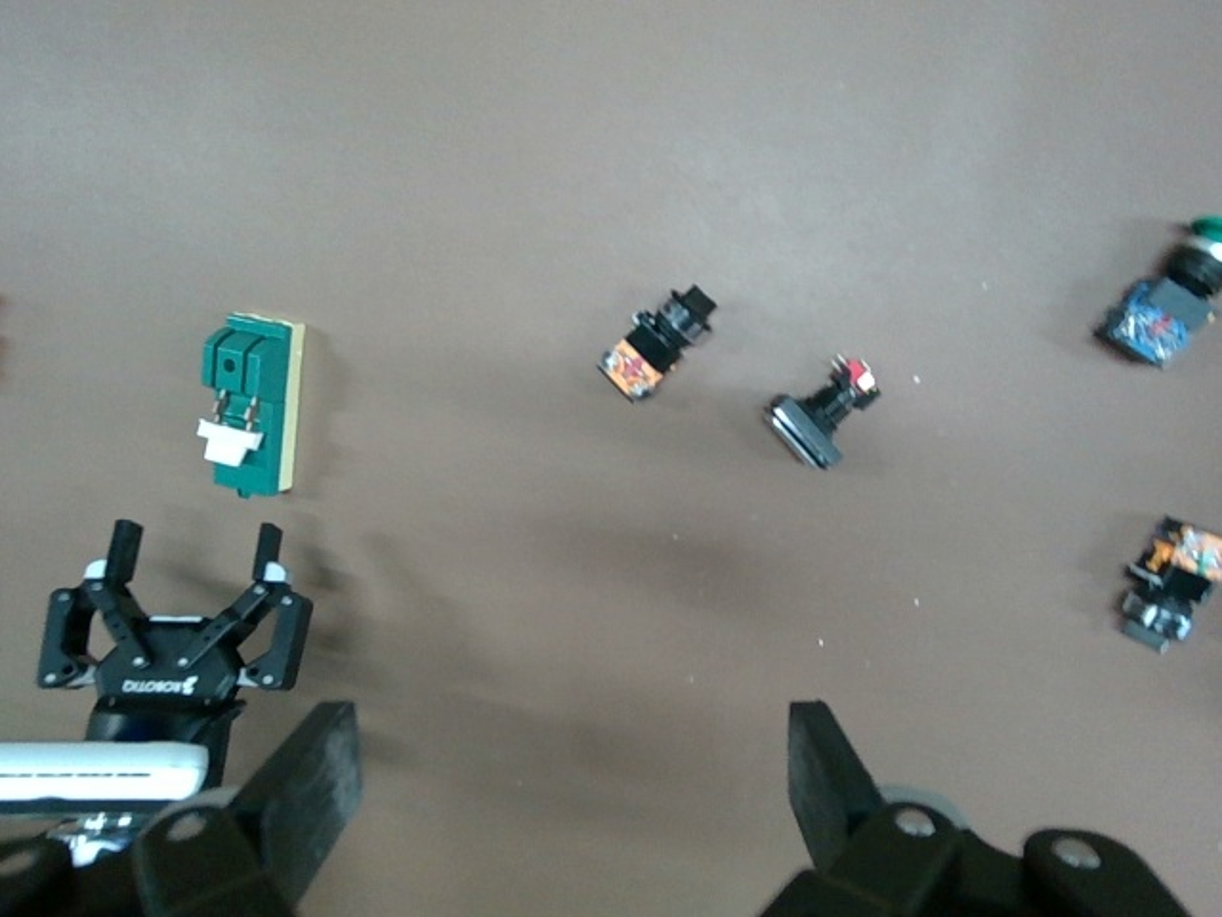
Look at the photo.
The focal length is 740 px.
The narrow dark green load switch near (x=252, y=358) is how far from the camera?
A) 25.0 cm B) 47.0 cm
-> B
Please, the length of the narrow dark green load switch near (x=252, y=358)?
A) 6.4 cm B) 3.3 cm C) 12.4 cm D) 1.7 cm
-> C
